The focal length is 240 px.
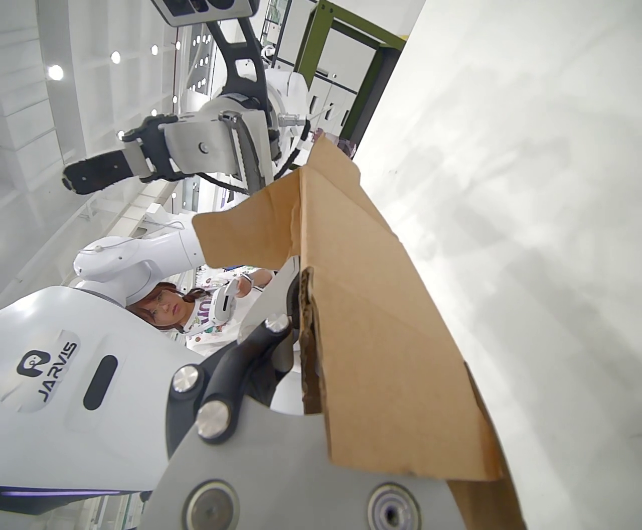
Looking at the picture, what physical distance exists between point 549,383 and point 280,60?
5.712 ft

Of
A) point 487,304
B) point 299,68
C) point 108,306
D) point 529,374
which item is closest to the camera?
point 529,374

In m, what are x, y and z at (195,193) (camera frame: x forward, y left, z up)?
(6.325, 3.198, 1.544)

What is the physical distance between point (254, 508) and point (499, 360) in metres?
0.27

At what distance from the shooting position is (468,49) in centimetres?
30.8

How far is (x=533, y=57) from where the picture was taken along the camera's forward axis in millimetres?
222

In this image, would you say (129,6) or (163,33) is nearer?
(129,6)

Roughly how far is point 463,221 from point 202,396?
0.32 metres

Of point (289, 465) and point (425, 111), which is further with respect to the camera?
point (425, 111)

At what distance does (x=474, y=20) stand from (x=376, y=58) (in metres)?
0.76

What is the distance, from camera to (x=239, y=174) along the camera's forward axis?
0.18 m

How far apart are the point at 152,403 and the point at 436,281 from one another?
0.43 metres

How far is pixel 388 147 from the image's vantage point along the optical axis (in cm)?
47.4

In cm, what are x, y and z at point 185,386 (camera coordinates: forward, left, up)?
(6.5, 3.7, -3.8)

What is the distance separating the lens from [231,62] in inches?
8.02

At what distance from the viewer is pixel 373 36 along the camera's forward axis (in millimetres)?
707

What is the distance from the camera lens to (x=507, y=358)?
212mm

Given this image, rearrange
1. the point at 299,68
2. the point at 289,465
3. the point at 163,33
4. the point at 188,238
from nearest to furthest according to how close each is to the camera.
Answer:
the point at 289,465
the point at 188,238
the point at 299,68
the point at 163,33

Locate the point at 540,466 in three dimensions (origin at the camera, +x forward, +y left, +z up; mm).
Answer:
(166, -184, -176)

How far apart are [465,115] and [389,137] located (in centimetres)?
18.9

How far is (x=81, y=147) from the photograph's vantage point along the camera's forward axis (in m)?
4.14

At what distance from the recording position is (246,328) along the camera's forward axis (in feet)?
0.27

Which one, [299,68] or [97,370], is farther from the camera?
[299,68]
